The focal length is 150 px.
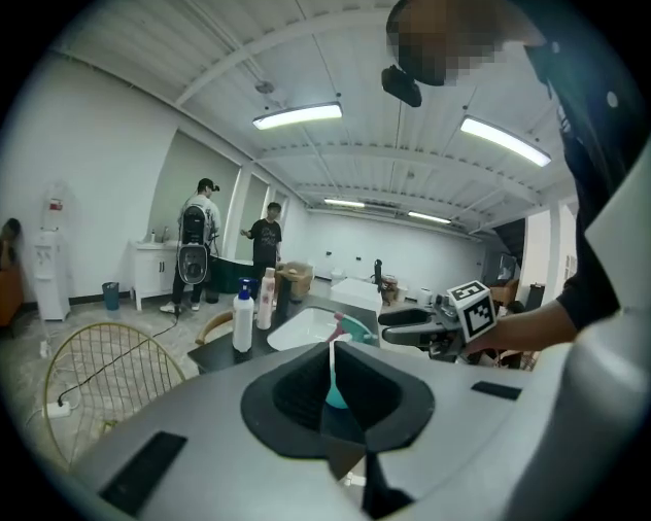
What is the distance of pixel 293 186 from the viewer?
3.96 meters

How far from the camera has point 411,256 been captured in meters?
4.24

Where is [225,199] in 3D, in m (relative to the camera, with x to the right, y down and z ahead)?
(-1.914, -1.173, 2.567)

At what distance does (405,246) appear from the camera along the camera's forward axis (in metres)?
4.25

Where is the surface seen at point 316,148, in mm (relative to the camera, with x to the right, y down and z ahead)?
(-150, -1882, 2290)

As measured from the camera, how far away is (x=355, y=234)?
181.09 inches

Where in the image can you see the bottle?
[336,400]

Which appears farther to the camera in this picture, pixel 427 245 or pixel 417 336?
pixel 427 245

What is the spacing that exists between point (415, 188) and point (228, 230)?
13.002 ft

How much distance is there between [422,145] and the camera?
1650mm

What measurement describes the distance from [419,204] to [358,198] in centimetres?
158.5

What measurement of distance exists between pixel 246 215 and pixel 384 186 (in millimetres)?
3125

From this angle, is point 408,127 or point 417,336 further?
point 408,127

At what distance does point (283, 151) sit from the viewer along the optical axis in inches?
97.38

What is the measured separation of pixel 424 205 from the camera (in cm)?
317.6

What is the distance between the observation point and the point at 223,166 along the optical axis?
2299 millimetres

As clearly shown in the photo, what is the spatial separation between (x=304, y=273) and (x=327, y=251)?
5.978 feet

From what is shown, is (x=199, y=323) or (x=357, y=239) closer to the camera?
(x=199, y=323)
